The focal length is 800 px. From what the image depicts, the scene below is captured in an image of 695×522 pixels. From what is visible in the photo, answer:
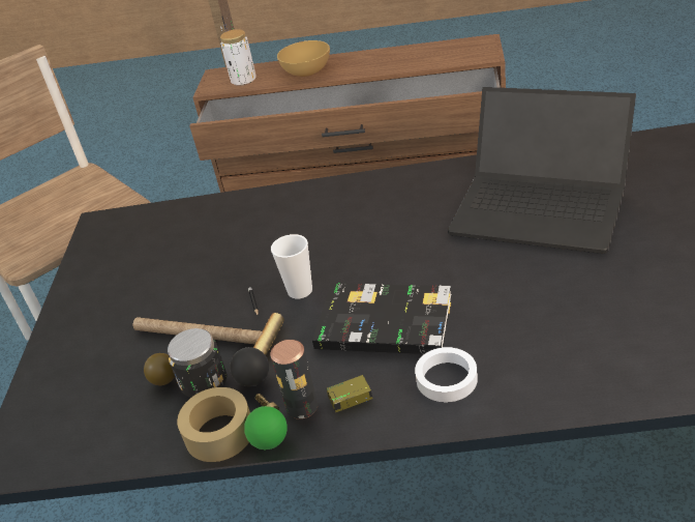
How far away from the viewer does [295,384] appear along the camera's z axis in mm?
1246

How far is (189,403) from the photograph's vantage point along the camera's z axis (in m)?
1.297

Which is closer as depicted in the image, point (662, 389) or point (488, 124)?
point (662, 389)

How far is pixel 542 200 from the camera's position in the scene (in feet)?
5.419

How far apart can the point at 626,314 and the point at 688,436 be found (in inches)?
28.22

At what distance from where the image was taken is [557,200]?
1.644 m

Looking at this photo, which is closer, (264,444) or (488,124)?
(264,444)

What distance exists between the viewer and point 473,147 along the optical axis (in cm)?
232.6

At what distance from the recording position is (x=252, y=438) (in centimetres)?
122.5

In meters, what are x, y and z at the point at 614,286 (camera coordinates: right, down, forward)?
(0.475, 0.045, 1.436)

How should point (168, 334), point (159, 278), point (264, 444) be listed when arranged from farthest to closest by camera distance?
point (159, 278) > point (168, 334) > point (264, 444)

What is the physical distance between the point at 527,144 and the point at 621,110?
0.195 metres

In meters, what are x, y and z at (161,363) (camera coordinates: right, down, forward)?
(-0.321, 0.176, 1.377)

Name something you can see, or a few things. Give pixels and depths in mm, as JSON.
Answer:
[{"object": "ball", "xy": [158, 370], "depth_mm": 1372}, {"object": "book", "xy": [384, 318], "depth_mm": 1428}]

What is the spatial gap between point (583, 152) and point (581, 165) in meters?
0.026

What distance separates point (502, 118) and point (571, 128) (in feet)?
0.479

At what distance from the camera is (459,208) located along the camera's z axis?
1.674m

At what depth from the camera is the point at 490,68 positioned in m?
2.234
